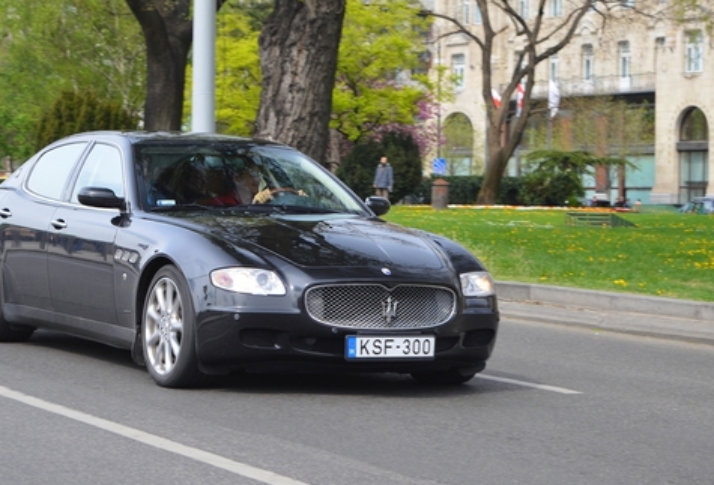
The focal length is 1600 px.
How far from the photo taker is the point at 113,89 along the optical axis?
236ft

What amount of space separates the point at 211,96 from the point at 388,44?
126 ft

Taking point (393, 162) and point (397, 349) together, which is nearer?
point (397, 349)

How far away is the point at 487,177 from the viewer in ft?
171

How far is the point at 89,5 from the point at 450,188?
1653 centimetres

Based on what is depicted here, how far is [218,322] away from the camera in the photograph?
8.61 meters

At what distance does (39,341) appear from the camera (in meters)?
11.4

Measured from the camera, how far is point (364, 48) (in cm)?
5843

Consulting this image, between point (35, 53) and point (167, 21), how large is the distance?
144 ft

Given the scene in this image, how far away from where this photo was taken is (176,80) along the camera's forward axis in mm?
31351

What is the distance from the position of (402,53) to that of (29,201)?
1906 inches

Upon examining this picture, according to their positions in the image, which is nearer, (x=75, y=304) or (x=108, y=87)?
(x=75, y=304)

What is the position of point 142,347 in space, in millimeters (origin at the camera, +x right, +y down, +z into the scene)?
(-1252, 613, 9314)

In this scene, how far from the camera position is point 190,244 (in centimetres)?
895

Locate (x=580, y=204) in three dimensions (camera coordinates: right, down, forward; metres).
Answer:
(8.30, -1.39, 59.57)

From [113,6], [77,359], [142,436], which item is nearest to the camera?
[142,436]

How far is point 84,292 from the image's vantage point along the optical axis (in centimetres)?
995

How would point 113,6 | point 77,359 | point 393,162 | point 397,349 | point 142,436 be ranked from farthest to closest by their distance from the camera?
point 113,6 > point 393,162 > point 77,359 > point 397,349 > point 142,436

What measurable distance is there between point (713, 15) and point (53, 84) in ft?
159

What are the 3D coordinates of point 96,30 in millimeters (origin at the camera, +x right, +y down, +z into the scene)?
(-11310, -9219, 69505)

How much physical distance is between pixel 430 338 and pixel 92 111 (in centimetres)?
4812

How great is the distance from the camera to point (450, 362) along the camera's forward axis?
9.06 m

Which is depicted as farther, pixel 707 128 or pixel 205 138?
pixel 707 128
